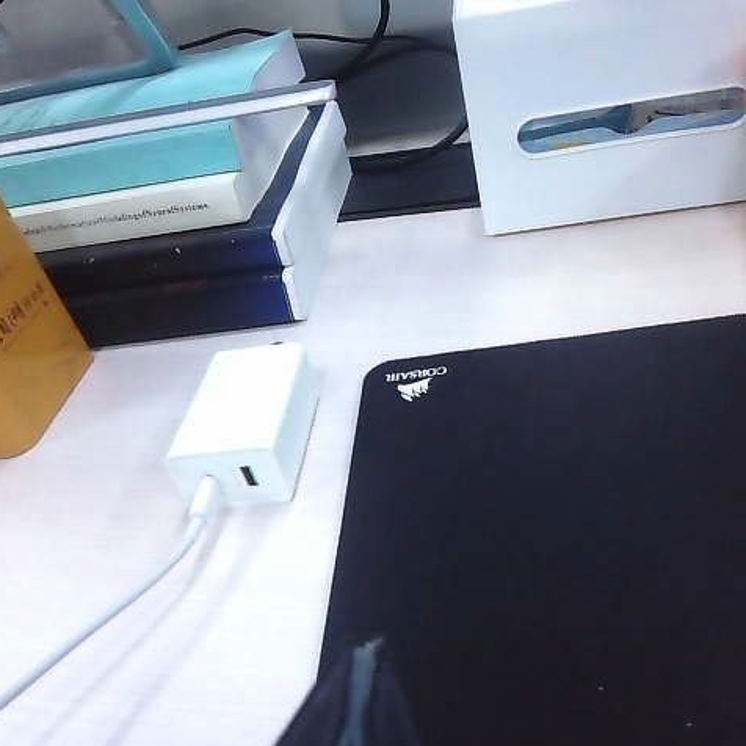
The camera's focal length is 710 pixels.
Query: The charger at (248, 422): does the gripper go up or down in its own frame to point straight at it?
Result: Down
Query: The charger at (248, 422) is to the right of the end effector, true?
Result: No
